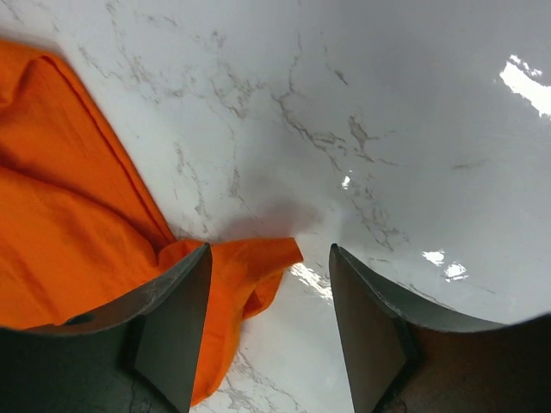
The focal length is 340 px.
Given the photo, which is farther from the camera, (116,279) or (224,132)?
(116,279)

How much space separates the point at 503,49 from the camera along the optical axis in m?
0.10

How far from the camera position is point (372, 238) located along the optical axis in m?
0.15

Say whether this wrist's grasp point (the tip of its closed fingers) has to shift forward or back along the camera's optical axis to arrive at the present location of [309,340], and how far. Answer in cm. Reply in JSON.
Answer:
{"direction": "forward", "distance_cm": 4.5}

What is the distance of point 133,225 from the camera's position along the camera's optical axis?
208 mm

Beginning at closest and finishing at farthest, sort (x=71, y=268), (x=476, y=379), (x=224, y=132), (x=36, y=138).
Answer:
(x=476, y=379)
(x=224, y=132)
(x=36, y=138)
(x=71, y=268)

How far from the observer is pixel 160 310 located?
83 mm

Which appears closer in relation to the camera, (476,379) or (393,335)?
(476,379)

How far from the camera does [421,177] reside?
129 mm

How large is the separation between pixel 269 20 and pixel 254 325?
0.17 metres

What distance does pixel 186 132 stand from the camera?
166mm

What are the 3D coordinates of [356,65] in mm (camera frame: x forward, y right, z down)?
(121, 30, -51)

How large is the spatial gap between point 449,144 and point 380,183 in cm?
2.9

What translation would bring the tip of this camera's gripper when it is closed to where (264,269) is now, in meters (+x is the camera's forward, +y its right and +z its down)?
(0.013, -0.003, 0.009)

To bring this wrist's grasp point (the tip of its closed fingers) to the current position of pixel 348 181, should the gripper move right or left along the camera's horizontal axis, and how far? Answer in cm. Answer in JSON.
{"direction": "right", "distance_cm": 3.3}

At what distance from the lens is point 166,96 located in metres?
0.16

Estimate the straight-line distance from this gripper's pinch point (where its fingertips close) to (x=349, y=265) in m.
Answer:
0.04

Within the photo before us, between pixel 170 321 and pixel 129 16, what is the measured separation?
13.8cm

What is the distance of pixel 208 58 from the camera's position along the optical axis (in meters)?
0.14

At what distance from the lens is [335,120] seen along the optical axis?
13.3cm

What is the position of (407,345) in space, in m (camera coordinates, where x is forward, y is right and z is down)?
(0.063, 0.025, 0.026)

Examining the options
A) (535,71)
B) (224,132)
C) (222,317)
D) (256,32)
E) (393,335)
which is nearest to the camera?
(393,335)

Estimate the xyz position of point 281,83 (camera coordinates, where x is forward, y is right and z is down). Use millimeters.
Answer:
(135, 3, -50)

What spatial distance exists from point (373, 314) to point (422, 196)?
0.07 meters

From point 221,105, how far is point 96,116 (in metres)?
0.08

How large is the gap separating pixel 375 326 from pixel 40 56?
20.7 cm

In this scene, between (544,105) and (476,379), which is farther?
(544,105)
